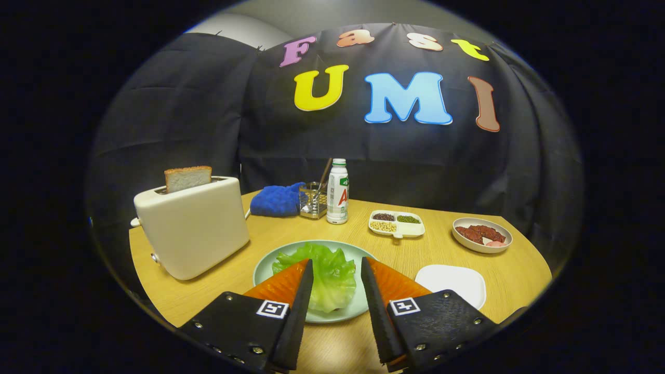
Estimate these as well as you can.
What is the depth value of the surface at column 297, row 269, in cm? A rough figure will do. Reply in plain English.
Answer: 12cm.
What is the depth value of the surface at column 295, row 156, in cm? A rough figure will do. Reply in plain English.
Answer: 82cm.
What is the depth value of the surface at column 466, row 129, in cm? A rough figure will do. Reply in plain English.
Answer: 48cm.
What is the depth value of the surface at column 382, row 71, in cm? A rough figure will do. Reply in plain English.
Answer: 55cm.
